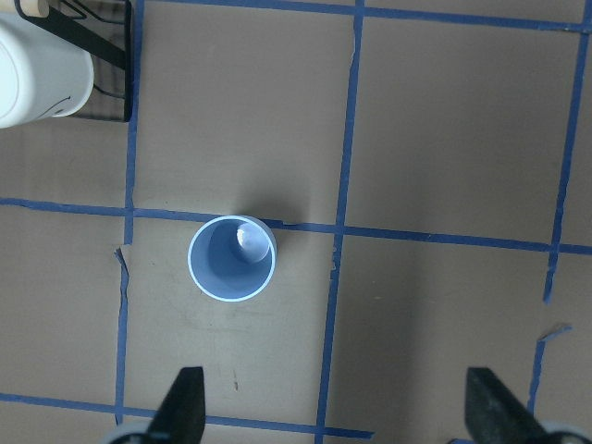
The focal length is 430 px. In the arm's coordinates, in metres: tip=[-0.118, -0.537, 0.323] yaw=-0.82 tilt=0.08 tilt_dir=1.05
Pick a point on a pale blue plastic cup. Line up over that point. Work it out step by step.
Pale blue plastic cup: at (233, 250)
Going straight down, the gripper lands at: (318, 263)
Gap right in the picture ≈ -0.096 m
Gap up in the picture ≈ 0.017 m
Picture right, in the arm's axes = (cos(yaw), sin(yaw)) = (cos(-0.82), sin(-0.82)) = (0.682, -0.731)
Picture up, in the arm's axes = (-sin(yaw), cos(yaw)) = (0.731, 0.682)
Move = gap right × picture right + gap up × picture up = -0.096 × (0.682, -0.731) + 0.017 × (0.731, 0.682) = (-0.053, 0.082) m
New position = tip + move = (-0.118, -0.537) + (-0.053, 0.082) = (-0.171, -0.455) m
Length of the move = √((-0.053)² + 0.082²) = 0.098 m
Lined up already (within 0.02 m)? 0.098 ≥ 0.02, so no
